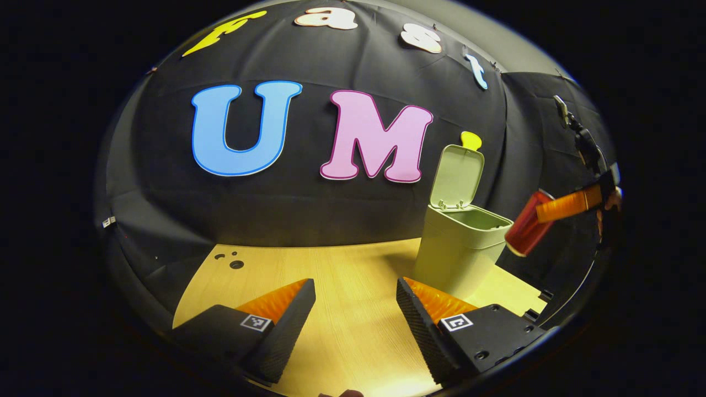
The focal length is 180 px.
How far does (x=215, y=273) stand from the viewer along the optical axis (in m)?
0.40

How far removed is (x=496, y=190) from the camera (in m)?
0.81

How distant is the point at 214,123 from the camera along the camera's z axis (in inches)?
12.13

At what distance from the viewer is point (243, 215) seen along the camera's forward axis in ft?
1.59

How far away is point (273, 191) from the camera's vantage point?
472mm

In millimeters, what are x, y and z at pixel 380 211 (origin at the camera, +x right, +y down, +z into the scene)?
(96, 30, 628)

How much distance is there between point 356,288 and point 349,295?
39 millimetres

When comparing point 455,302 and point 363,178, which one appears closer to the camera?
point 455,302

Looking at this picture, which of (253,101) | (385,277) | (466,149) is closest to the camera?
(253,101)

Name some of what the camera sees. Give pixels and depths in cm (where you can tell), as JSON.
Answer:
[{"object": "bin", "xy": [460, 248], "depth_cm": 32.2}, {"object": "pop can", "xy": [527, 224]}, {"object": "table", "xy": [353, 331], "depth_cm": 30.2}]

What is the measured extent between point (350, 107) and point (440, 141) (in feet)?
1.22

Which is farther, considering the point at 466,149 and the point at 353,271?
the point at 353,271

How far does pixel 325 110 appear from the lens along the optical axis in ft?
1.35

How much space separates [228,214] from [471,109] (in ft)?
3.55

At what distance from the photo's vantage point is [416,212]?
67.9 centimetres

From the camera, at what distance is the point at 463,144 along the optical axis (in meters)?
0.61

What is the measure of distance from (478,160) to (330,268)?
0.63 metres

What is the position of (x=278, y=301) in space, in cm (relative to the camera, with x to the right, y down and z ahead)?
(-5.1, 7.5, 9.6)
